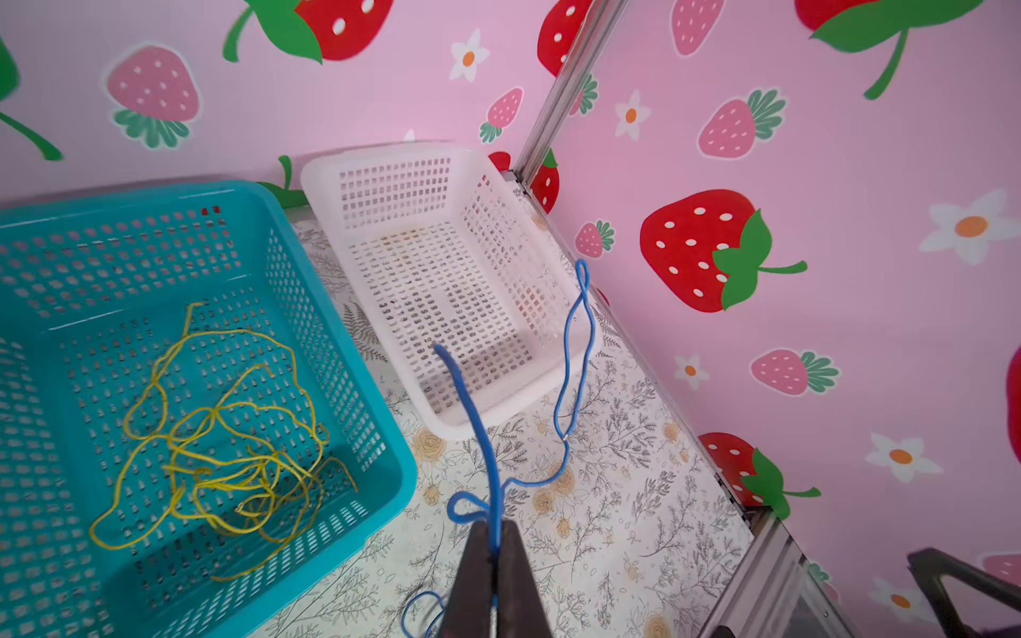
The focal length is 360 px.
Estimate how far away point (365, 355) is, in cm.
44.3
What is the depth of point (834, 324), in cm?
43.7
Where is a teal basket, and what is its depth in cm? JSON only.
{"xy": [108, 264], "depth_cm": 33.6}
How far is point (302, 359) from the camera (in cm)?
40.5
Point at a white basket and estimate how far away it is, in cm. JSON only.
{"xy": [455, 273], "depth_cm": 54.2}
